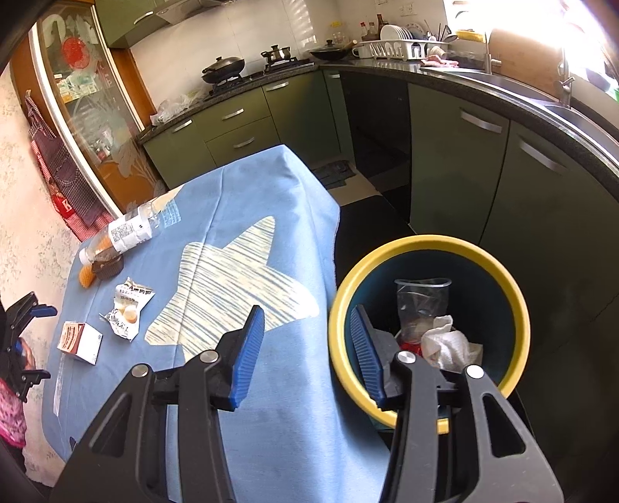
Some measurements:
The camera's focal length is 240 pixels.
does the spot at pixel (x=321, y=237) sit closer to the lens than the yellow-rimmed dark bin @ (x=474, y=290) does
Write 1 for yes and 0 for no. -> 0
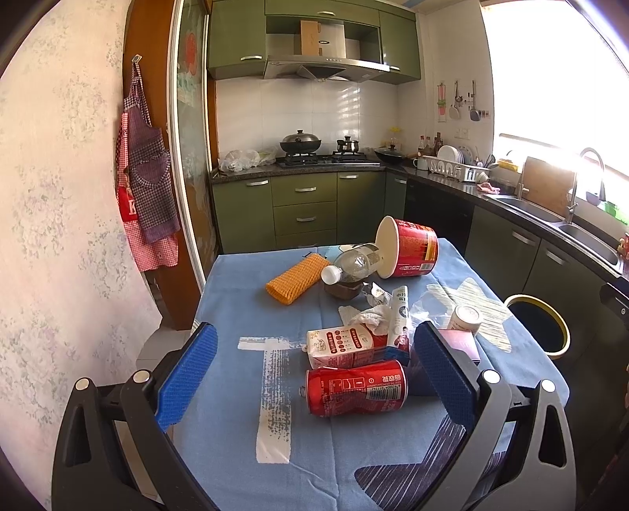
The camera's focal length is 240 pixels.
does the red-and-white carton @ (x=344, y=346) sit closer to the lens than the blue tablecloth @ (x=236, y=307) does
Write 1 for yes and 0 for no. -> 1
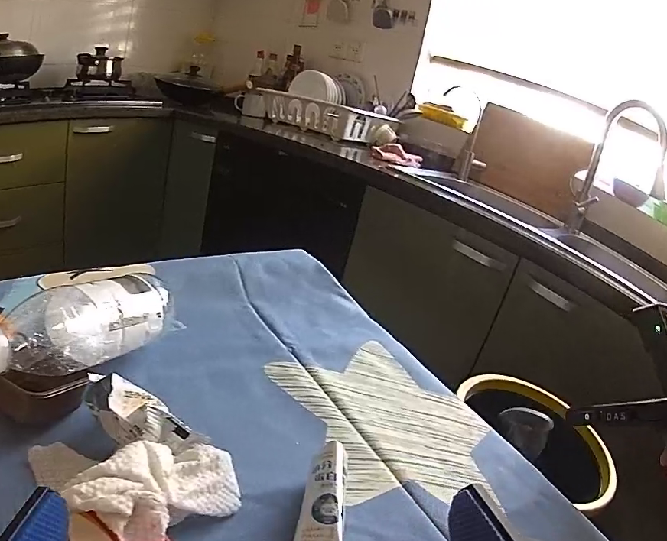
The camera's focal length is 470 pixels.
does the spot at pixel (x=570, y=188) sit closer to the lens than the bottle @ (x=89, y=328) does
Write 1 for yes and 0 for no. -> 0
